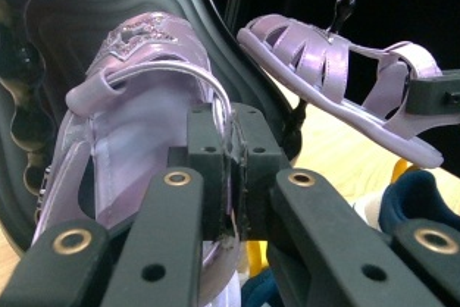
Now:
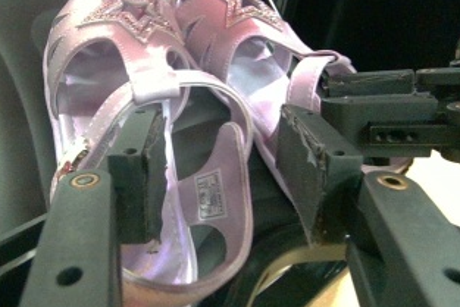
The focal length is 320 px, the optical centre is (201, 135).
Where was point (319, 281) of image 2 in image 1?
hidden
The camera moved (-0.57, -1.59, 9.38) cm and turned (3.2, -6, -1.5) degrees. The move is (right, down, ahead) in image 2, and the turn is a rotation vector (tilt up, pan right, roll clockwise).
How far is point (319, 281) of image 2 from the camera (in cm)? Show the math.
Match in image 1: hidden, so can't triangulate
Depth by eye ≈ 26.0 cm
